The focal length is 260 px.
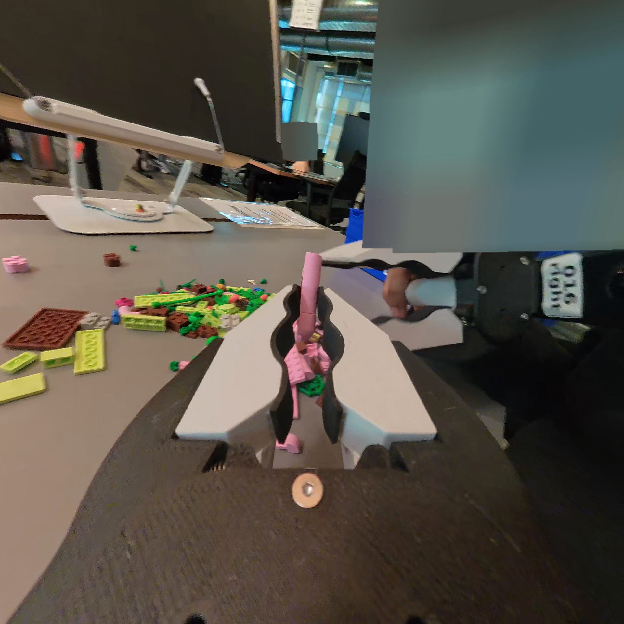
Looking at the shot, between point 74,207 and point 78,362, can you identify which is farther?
point 74,207

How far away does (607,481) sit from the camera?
0.519ft

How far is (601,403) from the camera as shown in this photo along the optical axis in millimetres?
194

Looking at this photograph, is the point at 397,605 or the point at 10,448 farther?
the point at 10,448

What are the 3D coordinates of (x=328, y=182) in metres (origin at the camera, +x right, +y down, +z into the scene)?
(0.165, -1.306, 2.640)

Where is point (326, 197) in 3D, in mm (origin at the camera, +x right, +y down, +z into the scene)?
(152, -1203, 2748)

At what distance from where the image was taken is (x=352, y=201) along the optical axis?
8.296 feet

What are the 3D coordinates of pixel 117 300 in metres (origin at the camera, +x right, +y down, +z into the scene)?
(-0.192, -0.012, 0.259)

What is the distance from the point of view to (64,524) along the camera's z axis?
0.397 feet

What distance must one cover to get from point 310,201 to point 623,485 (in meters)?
2.399

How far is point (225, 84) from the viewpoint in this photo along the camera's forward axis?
0.403 meters

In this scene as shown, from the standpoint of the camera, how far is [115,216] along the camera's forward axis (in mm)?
423

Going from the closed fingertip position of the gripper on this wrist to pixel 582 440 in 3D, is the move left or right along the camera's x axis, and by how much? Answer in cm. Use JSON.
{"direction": "right", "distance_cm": 19.6}

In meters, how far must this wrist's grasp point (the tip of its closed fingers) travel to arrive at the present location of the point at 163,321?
0.158

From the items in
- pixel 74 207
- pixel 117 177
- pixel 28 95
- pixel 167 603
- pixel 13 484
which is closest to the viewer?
pixel 167 603

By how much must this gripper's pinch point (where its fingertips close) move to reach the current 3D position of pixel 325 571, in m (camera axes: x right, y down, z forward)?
(0.002, 0.055, -0.112)

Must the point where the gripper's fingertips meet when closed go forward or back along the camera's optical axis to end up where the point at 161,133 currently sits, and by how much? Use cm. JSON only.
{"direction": "forward", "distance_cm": 19.1}

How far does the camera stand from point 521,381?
27.5 cm

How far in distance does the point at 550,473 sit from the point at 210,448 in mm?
244

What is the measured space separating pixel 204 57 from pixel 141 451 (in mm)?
522

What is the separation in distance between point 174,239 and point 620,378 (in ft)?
1.745

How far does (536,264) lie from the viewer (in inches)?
7.26

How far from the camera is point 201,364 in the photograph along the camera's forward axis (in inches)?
3.27

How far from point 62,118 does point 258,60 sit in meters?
0.311

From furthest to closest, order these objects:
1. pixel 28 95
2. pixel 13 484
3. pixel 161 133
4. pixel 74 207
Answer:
pixel 74 207 > pixel 161 133 > pixel 28 95 > pixel 13 484

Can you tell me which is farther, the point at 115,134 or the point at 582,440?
the point at 115,134

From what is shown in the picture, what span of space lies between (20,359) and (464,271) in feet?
1.009
